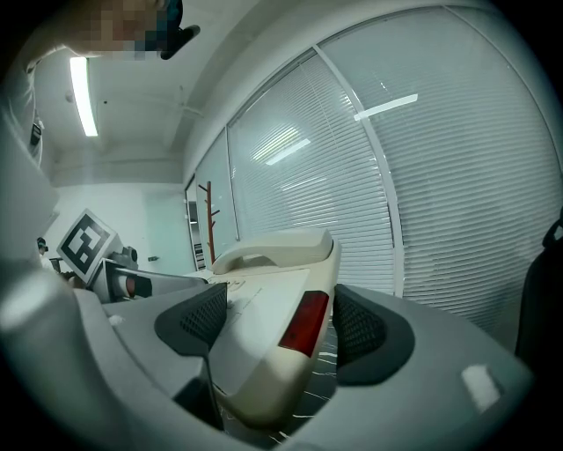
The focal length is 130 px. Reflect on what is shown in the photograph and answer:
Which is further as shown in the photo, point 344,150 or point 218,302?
point 344,150

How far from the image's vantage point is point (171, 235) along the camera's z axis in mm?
2351

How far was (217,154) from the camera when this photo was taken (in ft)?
4.551

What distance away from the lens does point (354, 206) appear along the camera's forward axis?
0.580m

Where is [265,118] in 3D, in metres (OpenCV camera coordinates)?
(-0.124, -0.826, 0.879)

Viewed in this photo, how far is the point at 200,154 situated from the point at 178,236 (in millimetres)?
1793

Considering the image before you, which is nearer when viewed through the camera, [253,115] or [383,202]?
[383,202]

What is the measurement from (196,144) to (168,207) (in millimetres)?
1478

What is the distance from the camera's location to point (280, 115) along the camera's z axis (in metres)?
0.788

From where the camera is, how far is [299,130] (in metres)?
0.713

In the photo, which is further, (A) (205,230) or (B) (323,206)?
(A) (205,230)

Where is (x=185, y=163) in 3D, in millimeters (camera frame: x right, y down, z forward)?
(-2074, -1312, 2369)

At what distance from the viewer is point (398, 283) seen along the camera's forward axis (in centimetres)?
46.3

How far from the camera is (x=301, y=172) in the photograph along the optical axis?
0.742 metres

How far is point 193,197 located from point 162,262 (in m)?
1.570

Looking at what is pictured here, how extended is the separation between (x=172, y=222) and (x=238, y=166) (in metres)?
2.363

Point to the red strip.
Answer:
(303,321)

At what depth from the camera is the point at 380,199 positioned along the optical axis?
503mm
